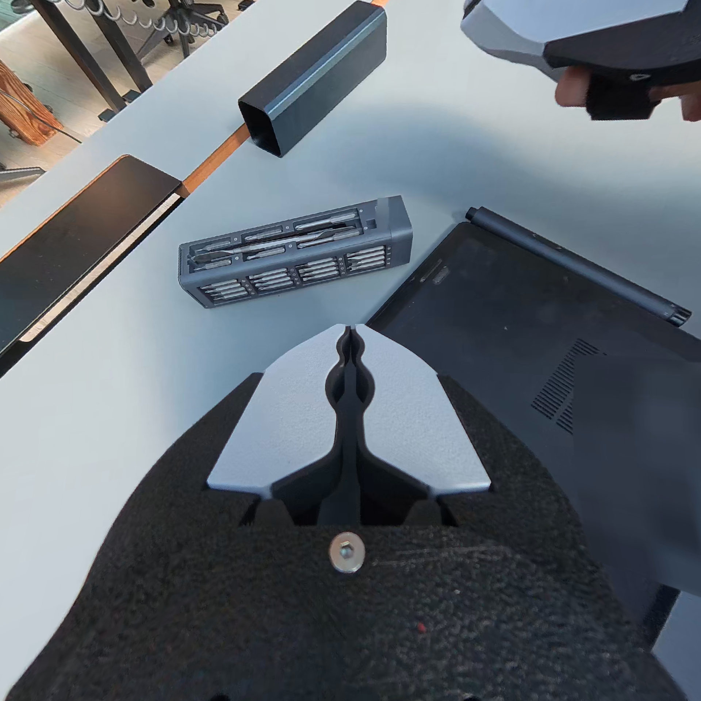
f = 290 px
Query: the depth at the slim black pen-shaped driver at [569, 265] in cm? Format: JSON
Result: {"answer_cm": 21.1}
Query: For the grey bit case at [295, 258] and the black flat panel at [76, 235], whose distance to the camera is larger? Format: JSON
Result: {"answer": "black flat panel"}
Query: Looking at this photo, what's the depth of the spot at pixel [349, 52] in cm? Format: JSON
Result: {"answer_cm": 29.0}
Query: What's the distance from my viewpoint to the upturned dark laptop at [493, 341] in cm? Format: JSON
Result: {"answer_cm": 19.6}
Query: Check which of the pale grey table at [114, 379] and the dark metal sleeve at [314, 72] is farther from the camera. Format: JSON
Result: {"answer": "dark metal sleeve"}
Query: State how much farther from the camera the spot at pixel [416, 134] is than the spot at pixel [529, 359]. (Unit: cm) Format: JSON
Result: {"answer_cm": 10.2}
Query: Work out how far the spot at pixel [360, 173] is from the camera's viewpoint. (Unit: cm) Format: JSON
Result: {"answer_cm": 28.0}
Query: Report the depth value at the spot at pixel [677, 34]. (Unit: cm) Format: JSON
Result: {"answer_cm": 9.3}
